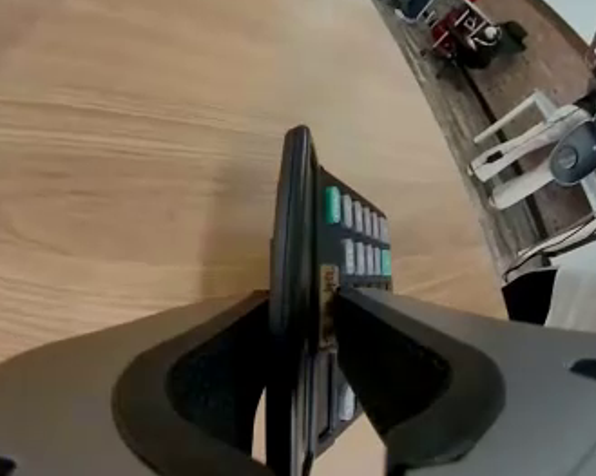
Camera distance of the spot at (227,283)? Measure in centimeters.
~16.6 cm
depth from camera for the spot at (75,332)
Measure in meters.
~0.121 m
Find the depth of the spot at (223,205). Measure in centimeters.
~17.7 cm
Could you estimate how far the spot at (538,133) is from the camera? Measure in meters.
~1.554 m
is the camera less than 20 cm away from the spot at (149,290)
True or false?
True
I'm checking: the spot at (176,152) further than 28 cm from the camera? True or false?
False
